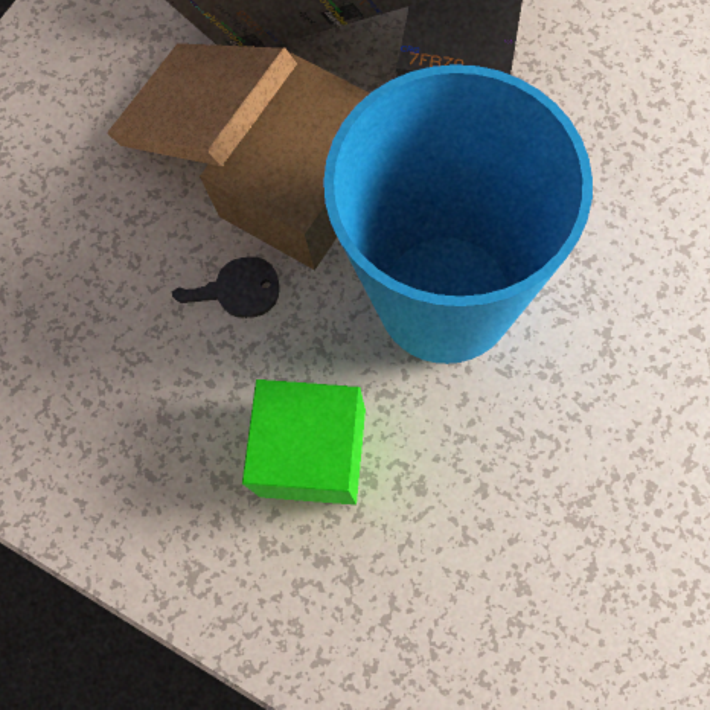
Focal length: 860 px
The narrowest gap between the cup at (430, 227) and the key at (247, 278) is 40 millimeters.
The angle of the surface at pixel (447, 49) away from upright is 90 degrees.
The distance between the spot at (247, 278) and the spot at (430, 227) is 77 millimeters.
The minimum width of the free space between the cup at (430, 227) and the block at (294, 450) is 24 millimeters.
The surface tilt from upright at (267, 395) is 90 degrees.
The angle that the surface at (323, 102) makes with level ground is 0 degrees.
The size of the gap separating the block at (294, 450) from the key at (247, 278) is 37 millimeters.
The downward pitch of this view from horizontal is 73 degrees.
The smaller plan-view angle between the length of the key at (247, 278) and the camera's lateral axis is 5 degrees.
